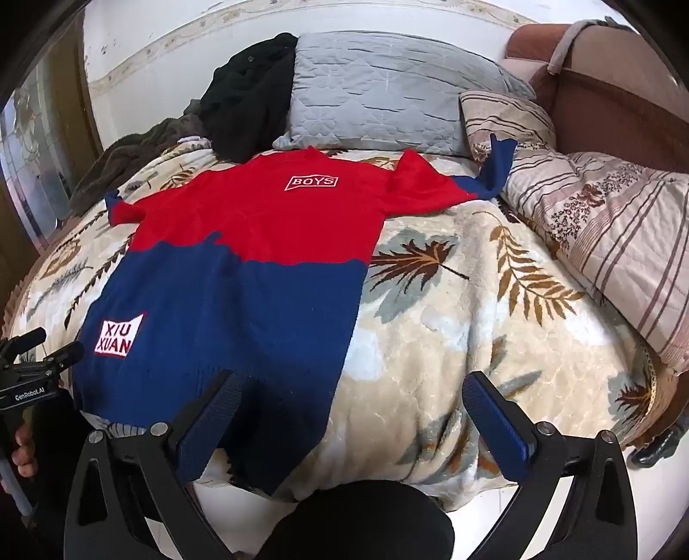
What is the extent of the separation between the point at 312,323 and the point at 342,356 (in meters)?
0.040

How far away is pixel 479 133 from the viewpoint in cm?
43.1

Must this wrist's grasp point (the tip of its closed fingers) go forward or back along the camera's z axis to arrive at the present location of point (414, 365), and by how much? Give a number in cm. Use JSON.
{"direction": "forward", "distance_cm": 6.4}

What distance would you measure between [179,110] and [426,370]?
4.068 ft

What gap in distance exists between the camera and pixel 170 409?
0.542 ft

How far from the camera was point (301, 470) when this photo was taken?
169mm

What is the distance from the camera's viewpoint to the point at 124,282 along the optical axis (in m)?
0.253

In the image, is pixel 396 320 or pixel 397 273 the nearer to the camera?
pixel 396 320

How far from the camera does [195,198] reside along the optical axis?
15.52 inches

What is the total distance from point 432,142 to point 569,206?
36.3 cm

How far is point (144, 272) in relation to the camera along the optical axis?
0.264 metres

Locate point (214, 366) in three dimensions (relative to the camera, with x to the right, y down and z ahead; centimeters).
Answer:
(-10.9, 5.9, 18.9)

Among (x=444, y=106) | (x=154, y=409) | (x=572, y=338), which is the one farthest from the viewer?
(x=444, y=106)

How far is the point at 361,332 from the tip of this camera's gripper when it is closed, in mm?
89

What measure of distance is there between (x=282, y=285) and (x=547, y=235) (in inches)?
14.09

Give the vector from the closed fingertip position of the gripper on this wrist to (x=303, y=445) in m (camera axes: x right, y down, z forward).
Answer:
(-0.034, 0.071, 0.035)

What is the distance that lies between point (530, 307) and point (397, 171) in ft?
0.917

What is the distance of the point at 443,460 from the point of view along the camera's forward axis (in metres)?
0.160

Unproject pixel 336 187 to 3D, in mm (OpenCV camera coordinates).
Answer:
(-20, -172, 402)

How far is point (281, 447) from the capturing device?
161mm

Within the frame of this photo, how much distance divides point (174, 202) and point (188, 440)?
46.7cm

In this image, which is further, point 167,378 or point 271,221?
point 271,221

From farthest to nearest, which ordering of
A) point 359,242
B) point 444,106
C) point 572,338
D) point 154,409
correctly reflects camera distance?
point 444,106 → point 359,242 → point 572,338 → point 154,409

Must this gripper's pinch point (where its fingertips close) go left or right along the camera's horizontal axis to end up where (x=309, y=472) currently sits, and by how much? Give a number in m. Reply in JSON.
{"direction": "left", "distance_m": 0.032}

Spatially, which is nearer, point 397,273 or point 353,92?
point 397,273

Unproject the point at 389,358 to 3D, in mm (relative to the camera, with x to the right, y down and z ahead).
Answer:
(32, 50, 200)

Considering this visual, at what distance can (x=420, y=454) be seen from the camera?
6.51 inches
